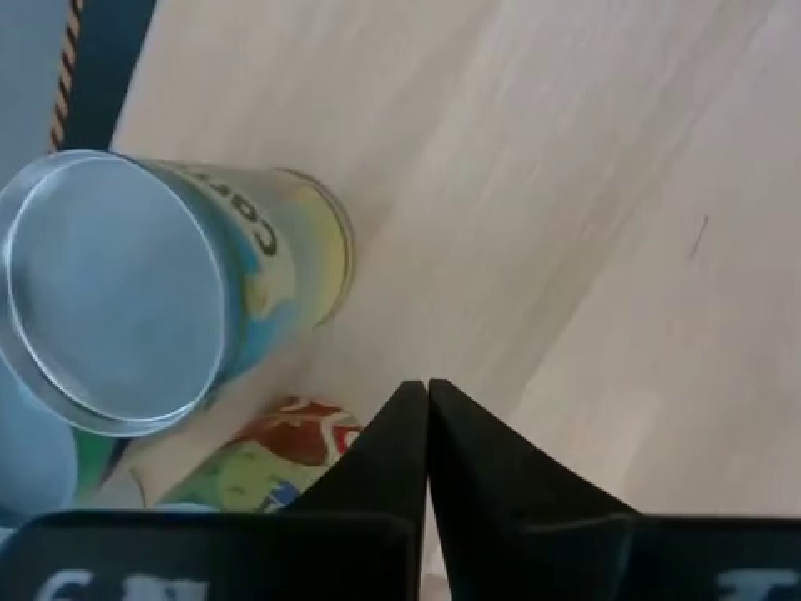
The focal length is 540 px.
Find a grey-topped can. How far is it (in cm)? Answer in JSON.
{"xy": [164, 264], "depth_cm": 12.2}
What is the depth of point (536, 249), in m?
0.190
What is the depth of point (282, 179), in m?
0.182
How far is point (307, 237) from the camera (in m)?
0.166
